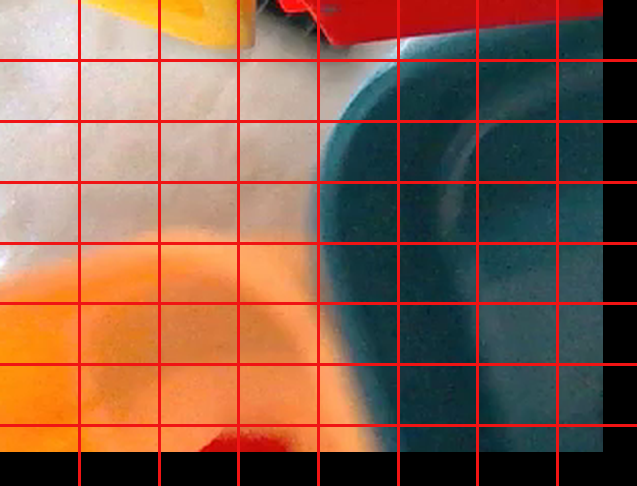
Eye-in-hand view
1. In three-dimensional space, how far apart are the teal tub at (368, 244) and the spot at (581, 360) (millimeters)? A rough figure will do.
About 84 millimeters.
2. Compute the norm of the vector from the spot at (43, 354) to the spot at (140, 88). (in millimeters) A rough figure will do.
Estimated: 107 millimeters.
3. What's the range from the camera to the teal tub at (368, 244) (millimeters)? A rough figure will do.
It's 216 millimeters away.
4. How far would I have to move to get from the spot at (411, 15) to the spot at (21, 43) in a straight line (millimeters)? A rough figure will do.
My estimate is 261 millimeters.
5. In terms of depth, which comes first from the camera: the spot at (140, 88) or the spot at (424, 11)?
Closer: the spot at (424, 11)
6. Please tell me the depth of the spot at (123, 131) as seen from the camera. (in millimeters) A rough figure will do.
Maybe 308 millimeters.
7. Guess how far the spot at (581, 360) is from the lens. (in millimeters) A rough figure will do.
Close to 243 millimeters.
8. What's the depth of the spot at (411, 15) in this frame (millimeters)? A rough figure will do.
The spot at (411, 15) sits about 88 millimeters away.
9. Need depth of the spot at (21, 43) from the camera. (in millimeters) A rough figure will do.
About 320 millimeters from the camera.
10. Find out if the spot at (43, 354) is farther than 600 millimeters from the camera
no
